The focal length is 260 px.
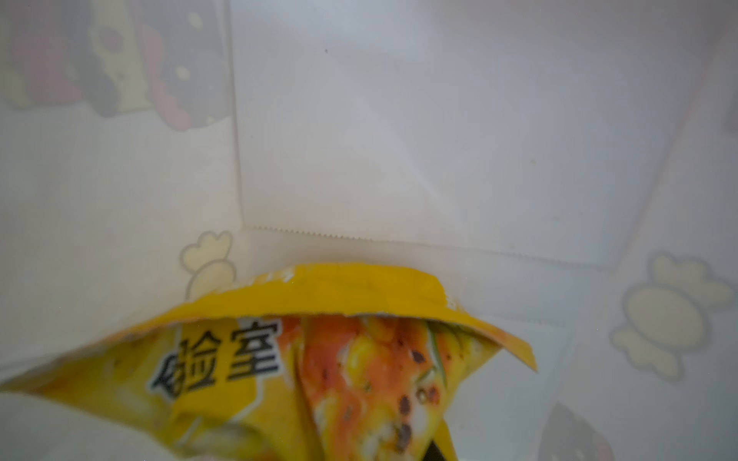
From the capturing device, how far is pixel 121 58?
88 millimetres

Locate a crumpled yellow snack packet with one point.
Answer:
(359, 359)

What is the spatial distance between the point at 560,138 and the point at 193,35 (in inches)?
4.73

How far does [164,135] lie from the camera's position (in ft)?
0.309

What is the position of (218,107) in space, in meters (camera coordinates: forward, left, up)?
(0.089, 0.048, 0.036)

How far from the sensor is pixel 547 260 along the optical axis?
0.313 ft

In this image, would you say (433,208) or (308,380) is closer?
(308,380)

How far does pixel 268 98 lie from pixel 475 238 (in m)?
0.086

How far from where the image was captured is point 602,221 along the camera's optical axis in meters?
0.088

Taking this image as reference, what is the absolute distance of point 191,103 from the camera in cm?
8.9

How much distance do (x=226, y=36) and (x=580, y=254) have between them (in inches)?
5.46

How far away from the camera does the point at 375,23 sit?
0.074 m

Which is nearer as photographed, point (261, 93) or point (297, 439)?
point (297, 439)

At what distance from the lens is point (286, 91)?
0.084 m

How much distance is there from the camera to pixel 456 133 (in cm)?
8.3

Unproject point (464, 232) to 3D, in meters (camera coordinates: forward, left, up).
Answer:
(0.095, -0.039, -0.005)

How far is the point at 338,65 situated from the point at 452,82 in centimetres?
3.5
